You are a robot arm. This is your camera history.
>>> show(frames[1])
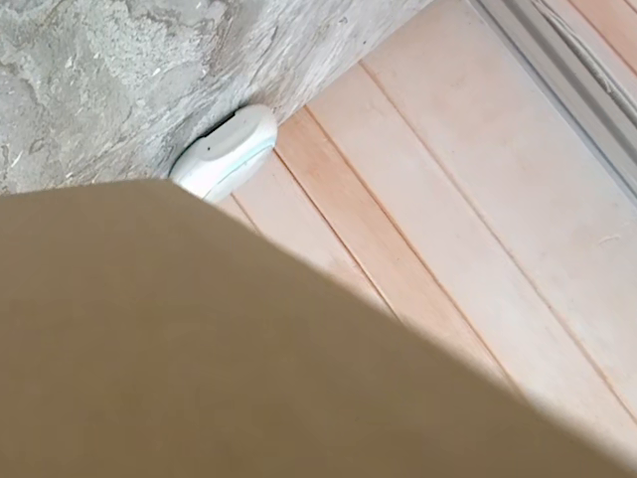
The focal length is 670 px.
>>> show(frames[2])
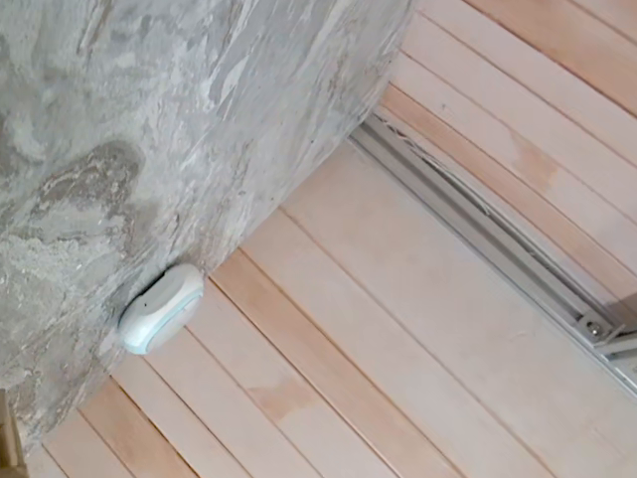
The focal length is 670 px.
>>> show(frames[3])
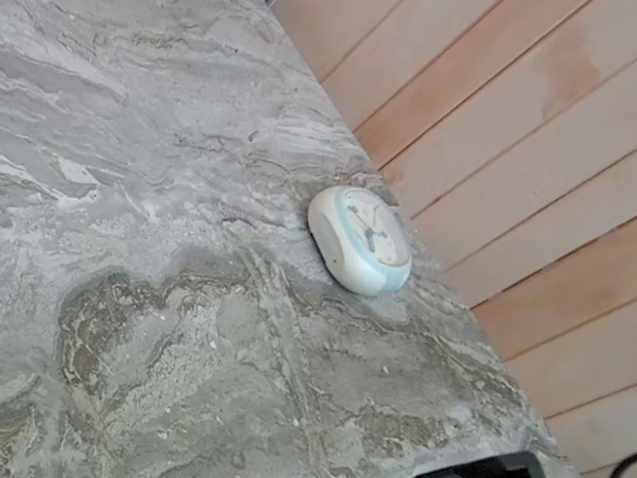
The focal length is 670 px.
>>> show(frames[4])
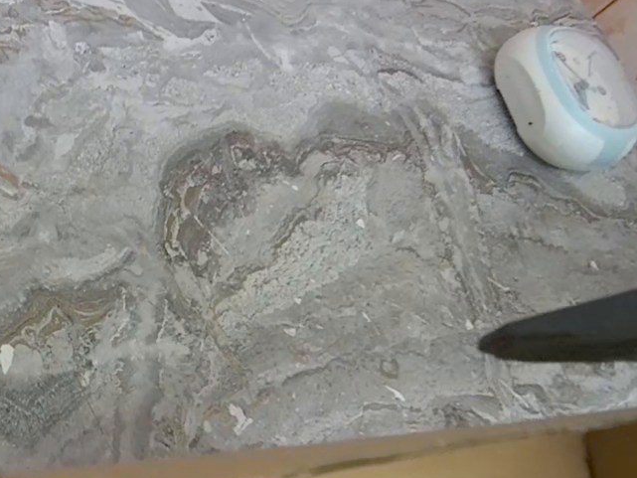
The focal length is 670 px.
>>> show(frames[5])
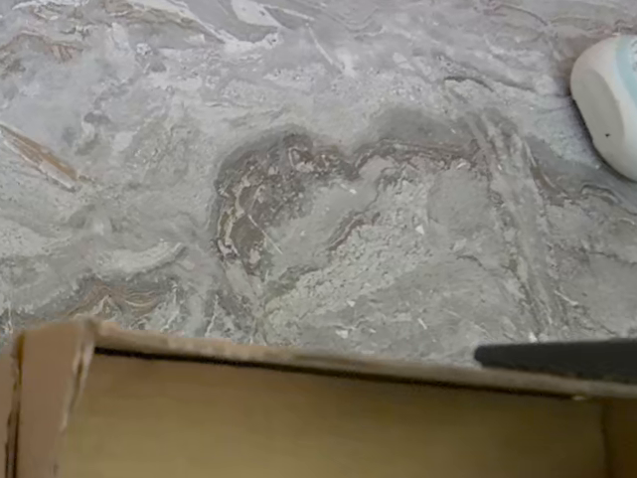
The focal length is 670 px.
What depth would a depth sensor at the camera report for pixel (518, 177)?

52.4 cm

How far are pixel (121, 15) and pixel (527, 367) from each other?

31.3 cm

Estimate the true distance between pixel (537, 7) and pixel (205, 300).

40.0 cm

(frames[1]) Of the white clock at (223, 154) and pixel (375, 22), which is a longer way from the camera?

Pixel (375, 22)

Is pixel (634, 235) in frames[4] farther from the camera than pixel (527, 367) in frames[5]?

Yes

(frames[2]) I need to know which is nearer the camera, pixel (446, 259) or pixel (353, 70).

Pixel (353, 70)

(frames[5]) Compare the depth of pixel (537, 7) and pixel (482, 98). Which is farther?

Pixel (537, 7)

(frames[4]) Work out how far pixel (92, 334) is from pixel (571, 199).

39.8 cm

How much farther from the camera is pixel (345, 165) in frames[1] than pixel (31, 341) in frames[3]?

47.6 cm

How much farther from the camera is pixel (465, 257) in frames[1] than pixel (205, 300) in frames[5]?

53.0 cm

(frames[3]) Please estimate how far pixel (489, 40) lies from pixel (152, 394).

56.2 cm

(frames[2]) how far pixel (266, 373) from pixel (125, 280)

35.8 cm

